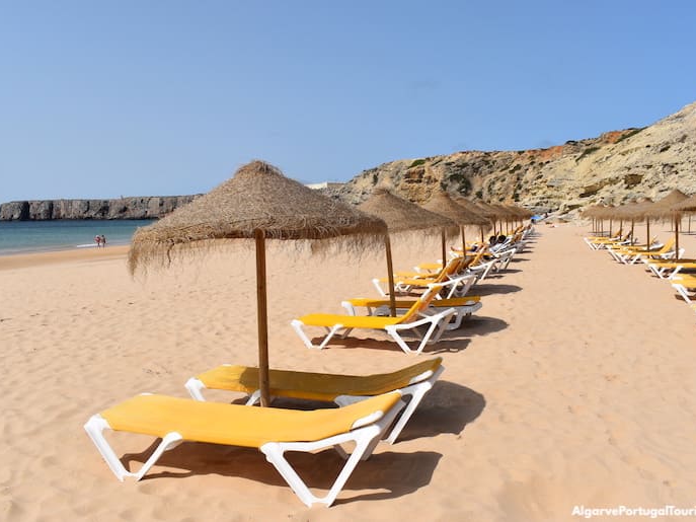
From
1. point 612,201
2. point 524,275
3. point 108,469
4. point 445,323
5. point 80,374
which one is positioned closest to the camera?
point 108,469

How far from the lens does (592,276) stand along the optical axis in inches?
440

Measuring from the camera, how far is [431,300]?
6330mm

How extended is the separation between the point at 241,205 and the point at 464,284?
6514mm

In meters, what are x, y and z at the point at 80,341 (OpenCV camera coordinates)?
(-3.21, 0.96, 6.45)

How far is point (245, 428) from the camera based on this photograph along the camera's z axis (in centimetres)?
296

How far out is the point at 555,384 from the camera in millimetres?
4509

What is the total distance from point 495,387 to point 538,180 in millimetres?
49769

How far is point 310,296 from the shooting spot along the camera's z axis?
9547mm

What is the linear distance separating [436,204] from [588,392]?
6.44m

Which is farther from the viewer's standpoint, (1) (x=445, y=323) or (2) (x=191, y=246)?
(1) (x=445, y=323)

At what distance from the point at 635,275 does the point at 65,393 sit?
35.7ft

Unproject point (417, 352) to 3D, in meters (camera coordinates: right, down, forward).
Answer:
(0.73, 0.96, 5.60)

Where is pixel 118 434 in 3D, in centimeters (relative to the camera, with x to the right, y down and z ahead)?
(-156, 118, 365)

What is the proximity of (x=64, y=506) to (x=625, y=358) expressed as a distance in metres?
4.86

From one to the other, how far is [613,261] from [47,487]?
1435 cm

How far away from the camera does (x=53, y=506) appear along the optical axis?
277 cm

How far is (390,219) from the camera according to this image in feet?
22.5

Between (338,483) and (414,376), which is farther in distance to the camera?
(414,376)

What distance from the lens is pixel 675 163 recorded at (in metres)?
34.7

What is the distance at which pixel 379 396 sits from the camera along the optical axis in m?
3.13

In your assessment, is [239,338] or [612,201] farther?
[612,201]

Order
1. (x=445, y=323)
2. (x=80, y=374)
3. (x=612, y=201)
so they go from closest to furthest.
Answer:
(x=80, y=374), (x=445, y=323), (x=612, y=201)
